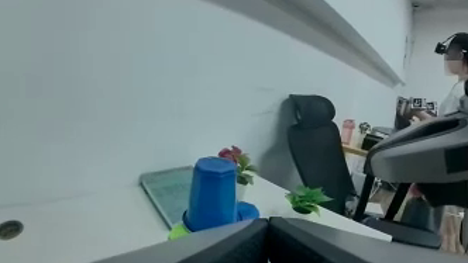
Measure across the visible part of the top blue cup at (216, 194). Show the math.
True size ≈ 5.3 cm
Edges: (189, 194), (236, 194)
Size in the image = 236 − 189 = 47 px
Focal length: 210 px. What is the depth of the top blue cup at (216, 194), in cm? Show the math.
Distance = focal length × true size / size in the image = 210 × 5.3 / 47 = 23.7 cm
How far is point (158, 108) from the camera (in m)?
0.566
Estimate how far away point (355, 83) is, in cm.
180.6
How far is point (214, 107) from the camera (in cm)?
72.0
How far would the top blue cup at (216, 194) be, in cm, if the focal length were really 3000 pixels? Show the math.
Distance = focal length × true size / size in the image = 3000 × 5.3 / 47 = 338.3 cm
